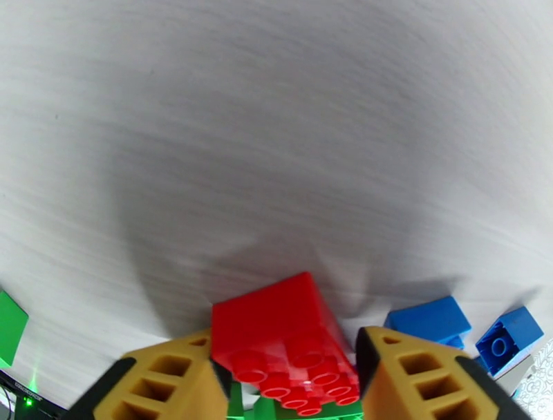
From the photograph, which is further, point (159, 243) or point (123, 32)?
point (159, 243)

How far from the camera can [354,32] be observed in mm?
47

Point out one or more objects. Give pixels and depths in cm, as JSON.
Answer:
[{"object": "small red plastic studded brick", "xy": [276, 331], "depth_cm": 6.6}]

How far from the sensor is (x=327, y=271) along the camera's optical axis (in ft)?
0.258

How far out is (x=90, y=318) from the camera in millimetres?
78

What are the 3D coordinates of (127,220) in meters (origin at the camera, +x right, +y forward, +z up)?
(-0.038, 0.061, -0.004)

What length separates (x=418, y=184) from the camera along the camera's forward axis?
0.068m

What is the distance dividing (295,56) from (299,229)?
3.9 cm

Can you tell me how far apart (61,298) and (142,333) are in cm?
3.3

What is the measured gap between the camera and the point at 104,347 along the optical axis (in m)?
0.088

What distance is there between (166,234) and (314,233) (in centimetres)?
3.6

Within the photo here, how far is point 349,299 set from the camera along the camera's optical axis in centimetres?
8.7

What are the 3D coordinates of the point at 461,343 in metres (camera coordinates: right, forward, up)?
(0.065, 0.083, -0.053)

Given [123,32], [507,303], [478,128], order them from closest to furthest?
1. [123,32]
2. [478,128]
3. [507,303]

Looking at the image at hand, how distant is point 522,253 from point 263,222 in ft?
0.398

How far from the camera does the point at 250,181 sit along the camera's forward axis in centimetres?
6.1

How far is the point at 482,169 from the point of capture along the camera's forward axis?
0.069m

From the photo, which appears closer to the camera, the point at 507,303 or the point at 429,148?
the point at 429,148
